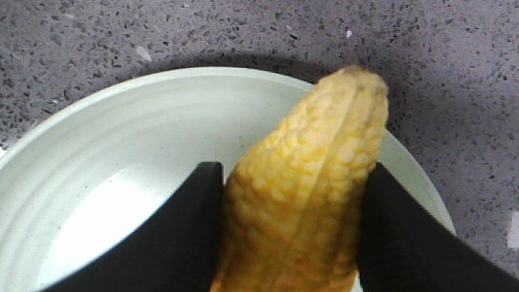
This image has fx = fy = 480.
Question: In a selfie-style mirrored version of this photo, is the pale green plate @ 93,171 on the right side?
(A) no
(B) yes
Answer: B

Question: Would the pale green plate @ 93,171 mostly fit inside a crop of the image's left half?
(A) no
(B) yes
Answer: B

